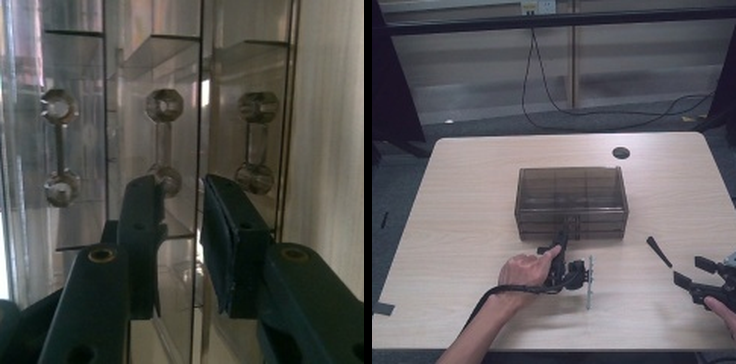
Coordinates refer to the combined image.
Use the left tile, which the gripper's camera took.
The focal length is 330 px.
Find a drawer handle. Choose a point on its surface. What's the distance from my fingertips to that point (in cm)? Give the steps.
Where the fingertips would meet: at (176, 203), depth ≈ 11.4 cm
Drawer handle: at (163, 140), depth ≈ 10.1 cm
Ahead = object depth - fingertip depth = 10.1 - 11.4 = -1.3 cm
Right of the fingertips ≈ -0.5 cm
Down from the fingertips ≈ -2.0 cm
Straight-line distance = sqrt(ahead^2 + right^2 + down^2) = sqrt((-1.3)^2 + (-0.5)^2 + (-2.0)^2) = 2.4 cm
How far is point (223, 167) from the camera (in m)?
0.108
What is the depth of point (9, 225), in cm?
10.4
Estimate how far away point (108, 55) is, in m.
0.100
